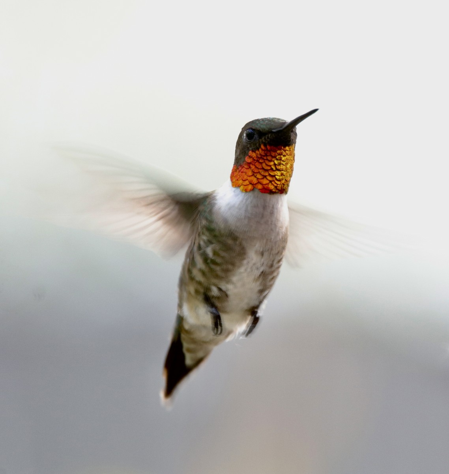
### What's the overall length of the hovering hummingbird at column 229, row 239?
Estimated 8.0cm.

